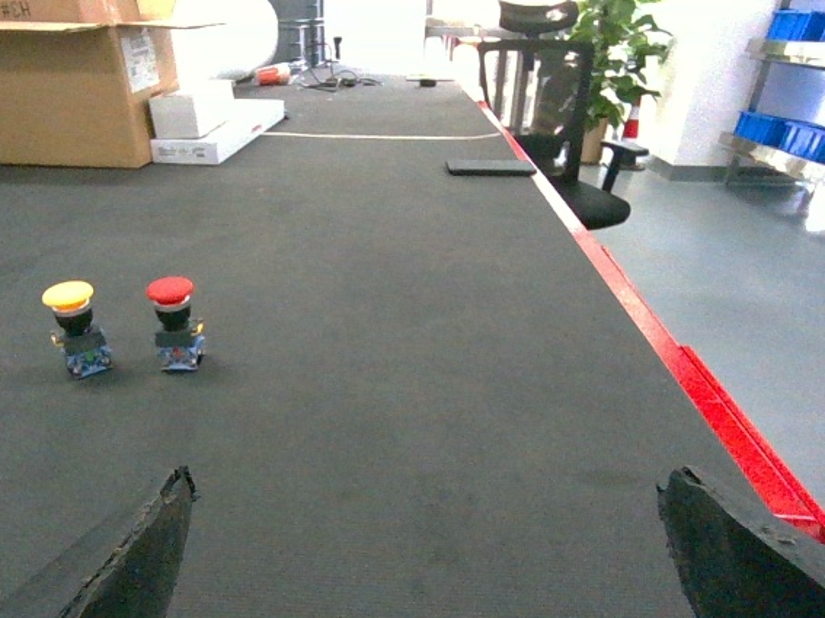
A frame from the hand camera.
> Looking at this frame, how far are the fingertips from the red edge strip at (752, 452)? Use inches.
17.5 inches
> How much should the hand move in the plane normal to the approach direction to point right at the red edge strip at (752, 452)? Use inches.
right by 10.9 inches / down by 8.6 inches
